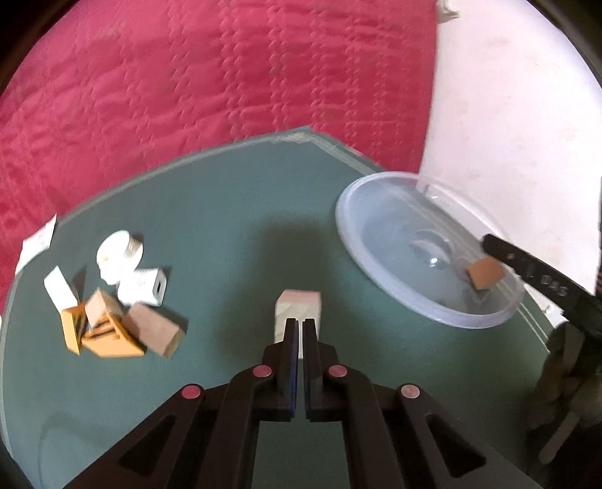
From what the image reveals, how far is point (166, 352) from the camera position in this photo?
5.61 inches

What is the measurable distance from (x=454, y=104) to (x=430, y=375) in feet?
2.841

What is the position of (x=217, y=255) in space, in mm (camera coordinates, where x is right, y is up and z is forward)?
(-85, 9, 223)

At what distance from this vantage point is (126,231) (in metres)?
0.253

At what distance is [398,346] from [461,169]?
81.1 cm

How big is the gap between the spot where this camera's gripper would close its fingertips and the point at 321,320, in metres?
0.050

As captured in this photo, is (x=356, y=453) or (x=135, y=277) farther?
(x=135, y=277)

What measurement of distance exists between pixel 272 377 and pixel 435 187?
31.8cm

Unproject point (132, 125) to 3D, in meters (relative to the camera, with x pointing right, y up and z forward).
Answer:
(-0.338, 0.276, 0.306)

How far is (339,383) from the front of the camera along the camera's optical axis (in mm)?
69

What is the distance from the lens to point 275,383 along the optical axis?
0.239 feet

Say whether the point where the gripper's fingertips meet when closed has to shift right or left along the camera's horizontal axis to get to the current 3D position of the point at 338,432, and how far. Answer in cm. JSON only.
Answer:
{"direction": "right", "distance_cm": 2.4}

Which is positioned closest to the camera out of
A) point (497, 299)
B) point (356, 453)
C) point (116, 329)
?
point (356, 453)

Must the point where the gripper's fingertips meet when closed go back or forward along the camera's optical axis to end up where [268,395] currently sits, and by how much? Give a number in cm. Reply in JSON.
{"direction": "back", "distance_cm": 6.4}

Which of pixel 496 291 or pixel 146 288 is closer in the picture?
pixel 146 288

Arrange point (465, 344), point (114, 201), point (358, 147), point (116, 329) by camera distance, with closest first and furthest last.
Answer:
point (116, 329) → point (465, 344) → point (114, 201) → point (358, 147)

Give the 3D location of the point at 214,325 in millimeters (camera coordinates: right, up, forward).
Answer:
(-70, -50, 171)

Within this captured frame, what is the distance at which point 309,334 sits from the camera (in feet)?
0.328

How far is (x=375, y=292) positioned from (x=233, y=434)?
0.557 feet

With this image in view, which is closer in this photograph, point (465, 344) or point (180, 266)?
point (465, 344)

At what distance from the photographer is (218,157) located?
390mm

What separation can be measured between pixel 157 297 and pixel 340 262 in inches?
6.81

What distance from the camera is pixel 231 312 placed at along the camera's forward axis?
0.180 m

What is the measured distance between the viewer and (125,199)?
31.0 cm

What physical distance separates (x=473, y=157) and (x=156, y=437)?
0.931 m

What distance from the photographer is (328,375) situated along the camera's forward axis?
0.073 m

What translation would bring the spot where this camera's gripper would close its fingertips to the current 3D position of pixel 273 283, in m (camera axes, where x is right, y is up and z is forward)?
(-0.025, 0.017, 0.070)
